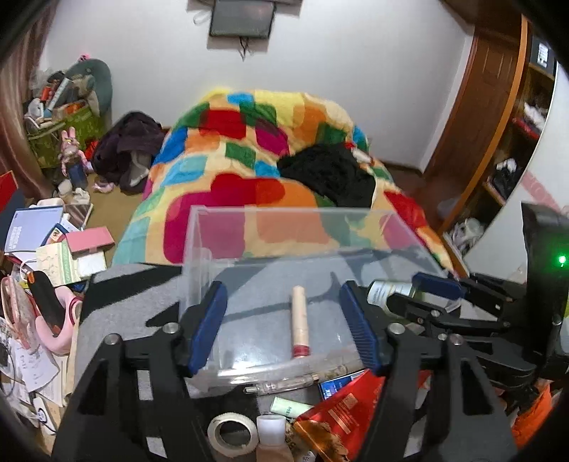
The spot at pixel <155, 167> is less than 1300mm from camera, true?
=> yes
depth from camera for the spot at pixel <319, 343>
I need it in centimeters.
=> Around 19.8cm.
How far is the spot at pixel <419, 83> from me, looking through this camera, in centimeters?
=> 139.1cm, roughly.
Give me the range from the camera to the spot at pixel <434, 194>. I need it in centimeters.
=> I'd say 191.2cm.
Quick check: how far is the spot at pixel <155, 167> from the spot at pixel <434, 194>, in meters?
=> About 2.403m, straight-line.
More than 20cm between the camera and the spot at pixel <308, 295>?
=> yes
